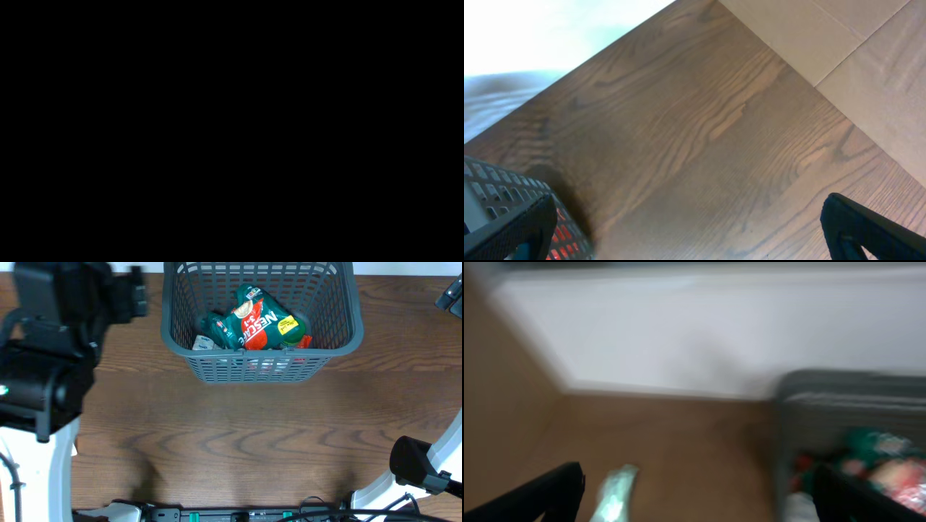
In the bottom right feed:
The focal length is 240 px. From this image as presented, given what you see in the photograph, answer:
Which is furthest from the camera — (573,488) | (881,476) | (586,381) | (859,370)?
(586,381)

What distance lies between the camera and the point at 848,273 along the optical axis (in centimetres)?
39.3

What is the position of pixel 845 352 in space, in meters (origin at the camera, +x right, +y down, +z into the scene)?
(0.330, -0.089, 0.516)

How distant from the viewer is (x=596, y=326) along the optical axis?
1.964 ft

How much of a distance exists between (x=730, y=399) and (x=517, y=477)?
24.77 inches

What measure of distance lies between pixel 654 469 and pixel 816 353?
0.481 m

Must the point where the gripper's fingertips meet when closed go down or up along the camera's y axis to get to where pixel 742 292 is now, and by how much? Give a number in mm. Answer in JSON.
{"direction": "up", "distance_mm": 228}

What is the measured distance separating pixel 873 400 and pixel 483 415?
93.4cm

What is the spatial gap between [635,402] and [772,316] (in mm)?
476

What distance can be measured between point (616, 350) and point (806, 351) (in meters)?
0.494

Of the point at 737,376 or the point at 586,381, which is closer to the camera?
the point at 737,376

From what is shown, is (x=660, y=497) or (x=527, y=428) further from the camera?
(x=527, y=428)

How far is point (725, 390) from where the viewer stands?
0.703 m

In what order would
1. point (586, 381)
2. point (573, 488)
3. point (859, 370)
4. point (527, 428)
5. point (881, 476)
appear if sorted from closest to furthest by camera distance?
1. point (573, 488)
2. point (881, 476)
3. point (859, 370)
4. point (527, 428)
5. point (586, 381)

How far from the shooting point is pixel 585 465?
0.628 metres

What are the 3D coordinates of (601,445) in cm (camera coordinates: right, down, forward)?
(-27.0, 14.9, 66.2)

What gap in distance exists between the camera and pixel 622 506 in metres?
0.521

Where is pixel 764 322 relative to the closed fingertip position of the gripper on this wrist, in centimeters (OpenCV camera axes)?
(14.4, -18.2, 40.3)

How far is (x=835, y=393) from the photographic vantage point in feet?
1.967

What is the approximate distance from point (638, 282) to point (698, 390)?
358 mm

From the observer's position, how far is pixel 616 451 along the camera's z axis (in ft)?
2.118

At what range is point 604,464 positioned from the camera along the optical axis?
625 mm

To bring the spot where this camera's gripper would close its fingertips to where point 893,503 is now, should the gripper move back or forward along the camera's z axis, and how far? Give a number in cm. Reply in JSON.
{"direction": "back", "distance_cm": 3.4}

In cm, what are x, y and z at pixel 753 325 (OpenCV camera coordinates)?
(12.4, -14.5, 51.0)

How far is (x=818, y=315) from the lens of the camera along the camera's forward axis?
46.0cm

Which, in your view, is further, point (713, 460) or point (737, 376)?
point (737, 376)

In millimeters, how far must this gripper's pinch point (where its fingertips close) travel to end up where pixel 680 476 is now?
519
